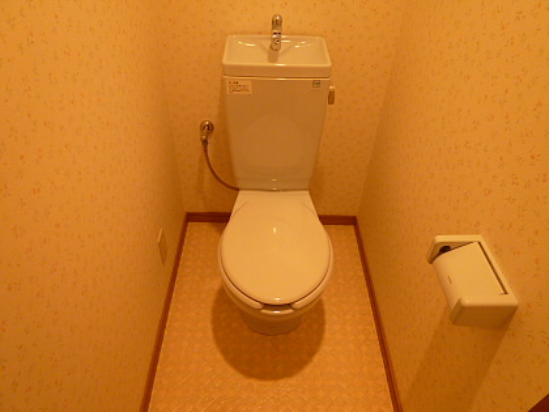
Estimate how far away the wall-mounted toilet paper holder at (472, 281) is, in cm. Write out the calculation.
Endpoints: (455, 235), (490, 328)
True size ≈ 19.4 cm
Size in the image = √((490 − 455)² + (328 − 235)²) = 99 px
Focal length ≈ 380 px
Depth = focal length × true size / size in the image = 380 × 19.4 / 99 = 74.5 cm
